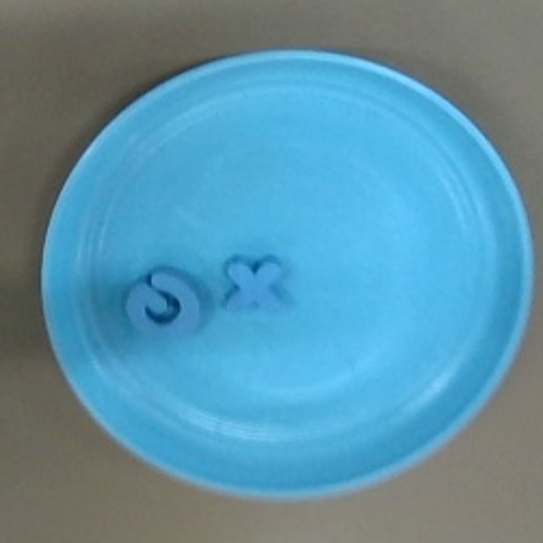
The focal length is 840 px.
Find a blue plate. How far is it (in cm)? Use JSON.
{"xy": [290, 249], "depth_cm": 34.9}
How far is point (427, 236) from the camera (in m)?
0.344
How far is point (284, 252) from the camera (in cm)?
34.9
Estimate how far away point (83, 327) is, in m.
0.352
